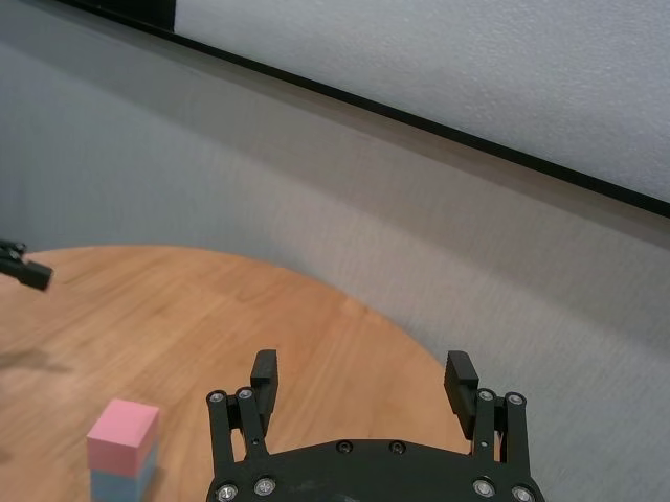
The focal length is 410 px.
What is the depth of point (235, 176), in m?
0.619
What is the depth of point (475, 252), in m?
0.458
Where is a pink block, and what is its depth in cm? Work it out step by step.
Location: (119, 441)
Edge pixels: (90, 431), (151, 444)
Span in pixels = √((151 − 90)² + (444 − 431)²) = 62 px
Actual span ≈ 3.6 cm
Depth = focal length × actual span ÷ span in pixels = 410 × 3.6 ÷ 62 = 23.8 cm
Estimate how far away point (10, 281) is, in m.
0.418
